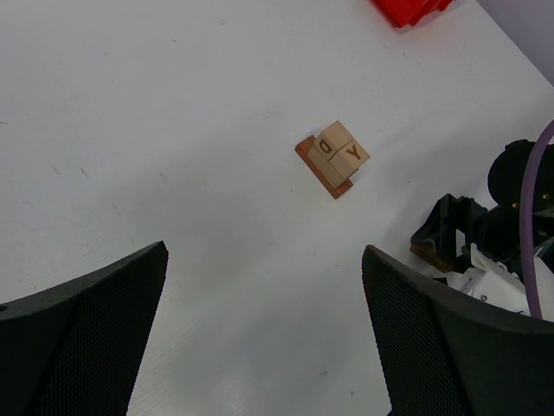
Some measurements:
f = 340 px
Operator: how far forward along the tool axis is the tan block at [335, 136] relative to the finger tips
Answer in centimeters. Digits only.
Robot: 24.0
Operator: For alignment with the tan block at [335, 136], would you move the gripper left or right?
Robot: right
